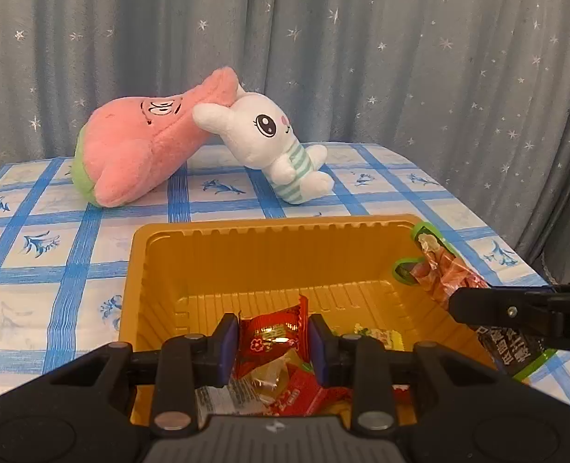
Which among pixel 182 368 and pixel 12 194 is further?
pixel 12 194

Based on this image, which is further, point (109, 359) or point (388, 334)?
point (388, 334)

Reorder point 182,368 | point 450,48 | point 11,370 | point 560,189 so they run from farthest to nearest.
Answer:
point 560,189, point 450,48, point 11,370, point 182,368

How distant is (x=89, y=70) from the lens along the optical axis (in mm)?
507

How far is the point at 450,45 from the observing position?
2.104 ft

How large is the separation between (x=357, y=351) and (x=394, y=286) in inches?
10.21

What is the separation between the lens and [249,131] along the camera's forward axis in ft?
1.227

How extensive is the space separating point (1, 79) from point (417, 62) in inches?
34.10

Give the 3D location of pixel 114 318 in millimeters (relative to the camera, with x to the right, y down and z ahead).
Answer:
(-149, 76, 271)

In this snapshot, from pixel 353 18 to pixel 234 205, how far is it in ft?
1.566

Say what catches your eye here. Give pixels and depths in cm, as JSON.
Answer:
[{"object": "starry blue curtain", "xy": [283, 37], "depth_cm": 57.2}, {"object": "white rabbit plush", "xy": [269, 143], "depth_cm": 38.8}, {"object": "golden plastic tray", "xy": [264, 235], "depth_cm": 29.5}, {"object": "pink plush", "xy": [135, 148], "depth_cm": 35.3}, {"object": "red snack packet", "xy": [272, 331], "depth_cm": 14.5}]

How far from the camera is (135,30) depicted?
52.8 cm

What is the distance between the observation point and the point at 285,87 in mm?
624

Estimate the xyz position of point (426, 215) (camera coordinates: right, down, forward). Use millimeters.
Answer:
(206, -23, 477)

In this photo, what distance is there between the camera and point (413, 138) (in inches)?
31.01

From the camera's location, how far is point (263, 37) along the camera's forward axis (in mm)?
550

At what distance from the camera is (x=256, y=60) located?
572 mm

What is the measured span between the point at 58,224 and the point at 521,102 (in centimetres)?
115.9
